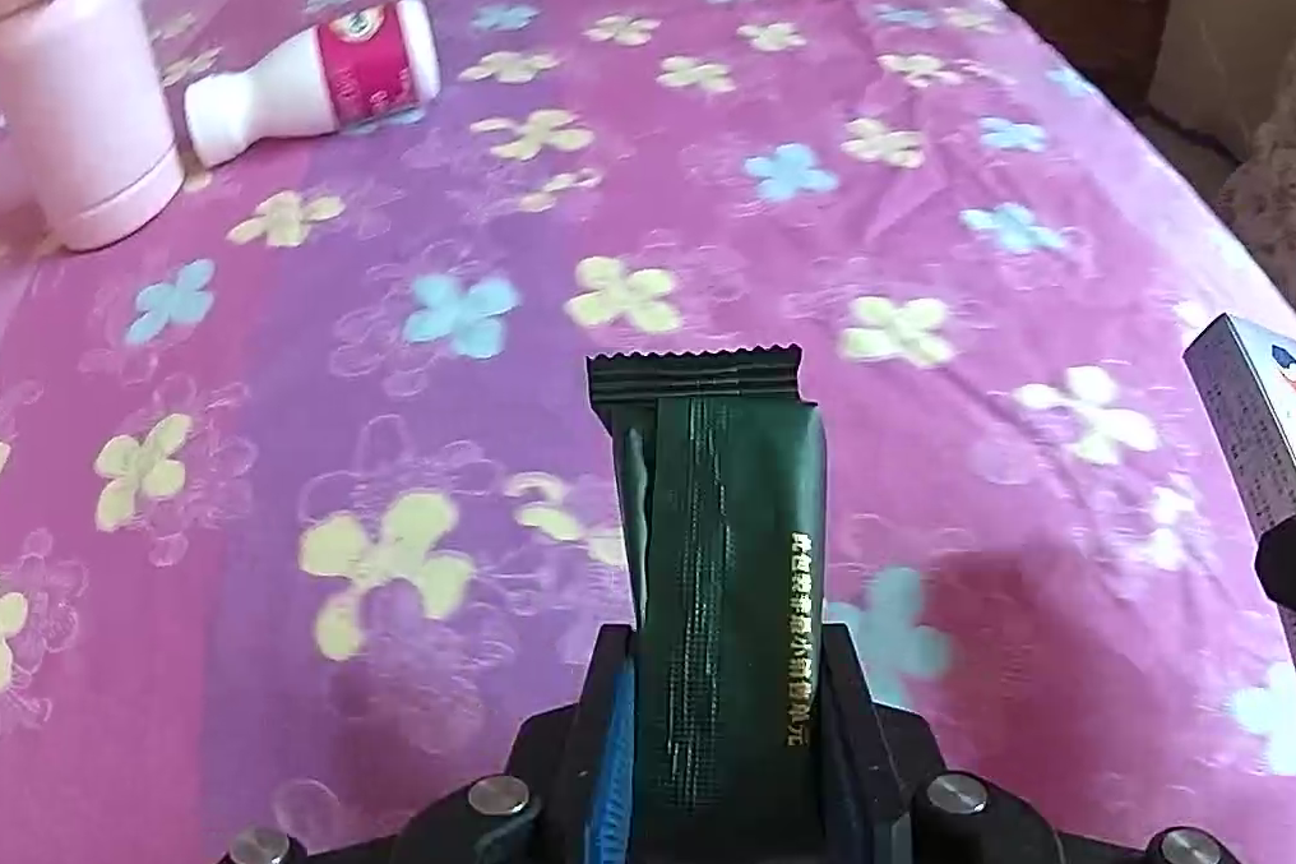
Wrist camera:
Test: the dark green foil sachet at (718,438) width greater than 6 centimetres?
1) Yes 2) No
2
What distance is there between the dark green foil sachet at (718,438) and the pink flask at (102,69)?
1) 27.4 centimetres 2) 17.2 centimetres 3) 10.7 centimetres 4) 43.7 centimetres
1
